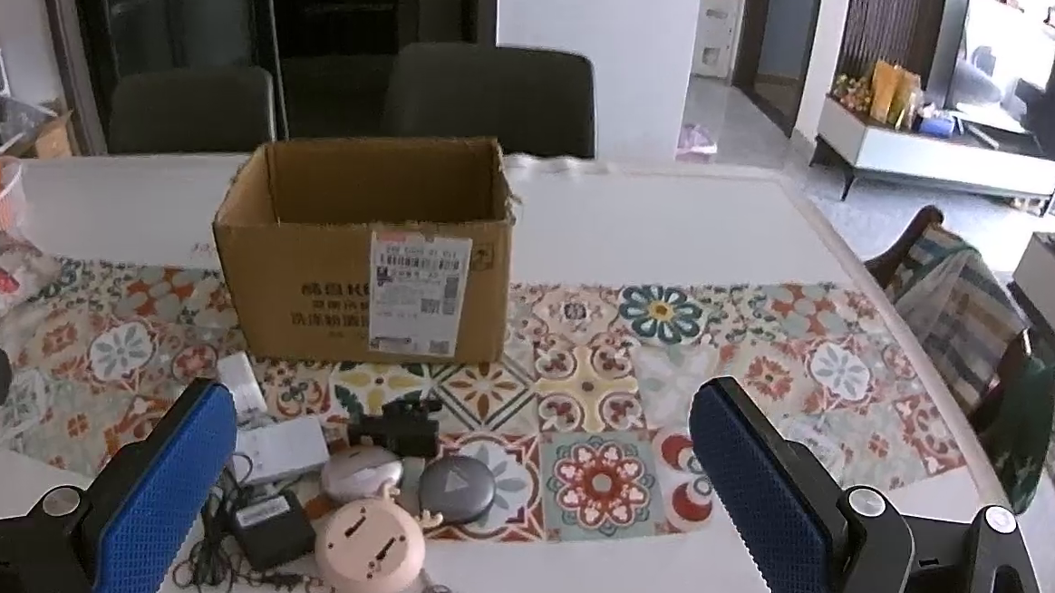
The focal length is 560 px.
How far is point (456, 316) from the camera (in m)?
0.45
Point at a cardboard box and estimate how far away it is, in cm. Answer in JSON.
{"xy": [320, 194], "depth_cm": 55.7}
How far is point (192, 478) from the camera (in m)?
0.09
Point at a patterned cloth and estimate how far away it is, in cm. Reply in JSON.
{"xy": [577, 423], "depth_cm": 43.6}
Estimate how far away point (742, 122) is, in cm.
294.4
